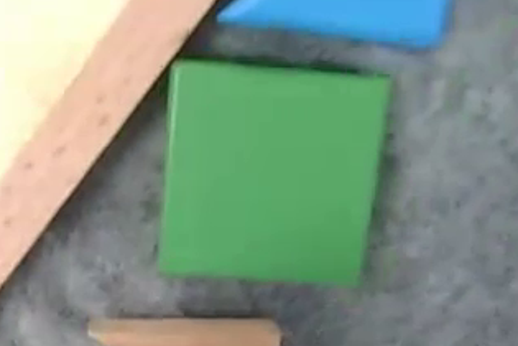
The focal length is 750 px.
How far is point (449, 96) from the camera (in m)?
0.131
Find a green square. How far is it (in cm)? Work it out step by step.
Position in the image: (275, 147)
Opposite edges: (267, 279), (282, 70)
Span in pixels = √((282 − 267)² + (279 − 70)²) = 210 px
Physical span ≈ 3.5 cm
Distance from the camera = focal length × physical span ÷ span in pixels = 750 × 3.5 ÷ 210 = 12.5 cm
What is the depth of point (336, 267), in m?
0.130
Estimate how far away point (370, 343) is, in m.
0.147
